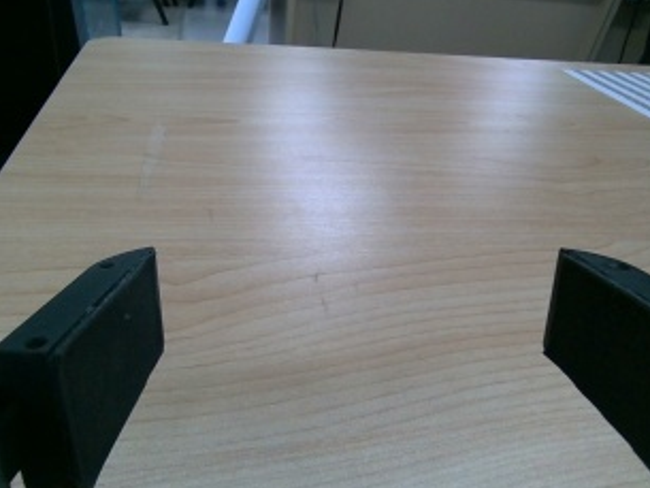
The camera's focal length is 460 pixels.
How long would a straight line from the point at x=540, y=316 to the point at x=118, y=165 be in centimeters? Estimated: 22.4 centimetres.
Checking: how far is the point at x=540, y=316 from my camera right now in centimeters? I'd say 19.6 centimetres.
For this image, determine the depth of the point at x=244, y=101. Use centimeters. 34.4 centimetres or so.
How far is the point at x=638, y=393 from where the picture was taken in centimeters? Looks like 7.1 centimetres.
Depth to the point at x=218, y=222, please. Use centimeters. Close to 22.2 centimetres.
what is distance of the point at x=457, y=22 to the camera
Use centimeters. It's roughly 156.9 centimetres from the lens.
